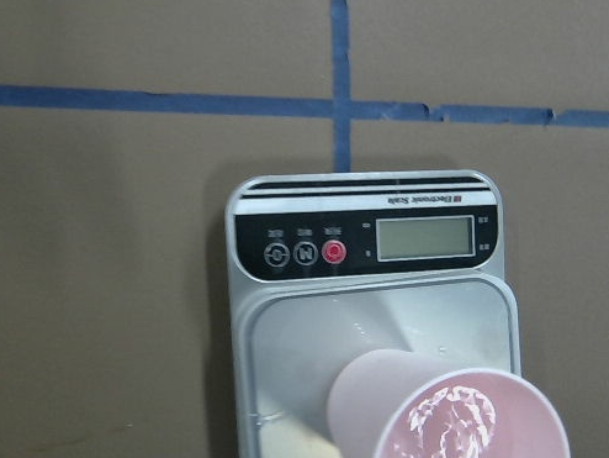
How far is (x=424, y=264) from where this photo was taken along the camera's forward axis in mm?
300

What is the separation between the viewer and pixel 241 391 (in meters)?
0.274

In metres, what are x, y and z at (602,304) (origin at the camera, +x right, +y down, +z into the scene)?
(0.181, 0.046, 0.355)

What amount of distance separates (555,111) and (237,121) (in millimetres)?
188

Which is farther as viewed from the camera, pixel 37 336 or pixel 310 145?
pixel 310 145

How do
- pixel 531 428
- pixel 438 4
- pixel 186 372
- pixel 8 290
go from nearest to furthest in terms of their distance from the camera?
pixel 531 428 < pixel 8 290 < pixel 186 372 < pixel 438 4

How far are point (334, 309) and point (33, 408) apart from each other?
15.5 cm

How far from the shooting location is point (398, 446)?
26.6 cm

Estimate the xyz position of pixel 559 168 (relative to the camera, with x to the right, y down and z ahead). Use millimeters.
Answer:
(150, -36, 345)

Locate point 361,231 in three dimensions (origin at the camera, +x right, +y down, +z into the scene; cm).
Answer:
(2.9, 0.1, 29.1)

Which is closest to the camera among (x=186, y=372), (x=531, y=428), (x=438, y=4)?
(x=531, y=428)

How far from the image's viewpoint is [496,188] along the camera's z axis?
310mm

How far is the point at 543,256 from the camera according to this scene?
0.344m

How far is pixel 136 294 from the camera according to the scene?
11.24 inches

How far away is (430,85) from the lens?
1.058 feet

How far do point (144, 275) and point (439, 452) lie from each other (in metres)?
0.164

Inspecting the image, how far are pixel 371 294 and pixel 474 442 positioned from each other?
0.082 meters

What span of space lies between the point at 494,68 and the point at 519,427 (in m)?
0.196

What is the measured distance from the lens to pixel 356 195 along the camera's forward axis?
0.953 feet

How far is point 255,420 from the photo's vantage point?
0.902 ft

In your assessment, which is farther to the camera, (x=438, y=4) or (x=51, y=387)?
(x=438, y=4)

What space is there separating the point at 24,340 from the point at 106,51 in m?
0.146

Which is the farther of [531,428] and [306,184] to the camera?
[306,184]
